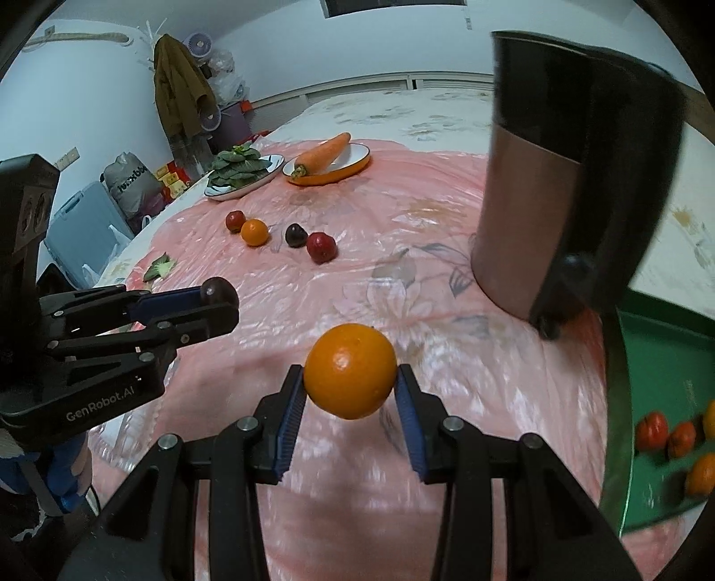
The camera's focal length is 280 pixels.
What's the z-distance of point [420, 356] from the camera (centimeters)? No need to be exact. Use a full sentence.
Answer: Seen from the camera, point [420, 356] lies at a depth of 20cm.
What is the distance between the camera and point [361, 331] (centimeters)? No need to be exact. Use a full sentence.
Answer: The camera is separated from point [361, 331] by 11cm.
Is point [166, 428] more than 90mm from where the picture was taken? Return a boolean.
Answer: True
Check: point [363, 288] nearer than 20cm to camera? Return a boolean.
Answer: False
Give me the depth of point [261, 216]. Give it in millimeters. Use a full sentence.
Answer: The camera is separated from point [261, 216] by 399mm.
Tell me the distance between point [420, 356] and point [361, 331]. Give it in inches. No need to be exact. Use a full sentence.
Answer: Point [420, 356] and point [361, 331] sit about 4in from each other.
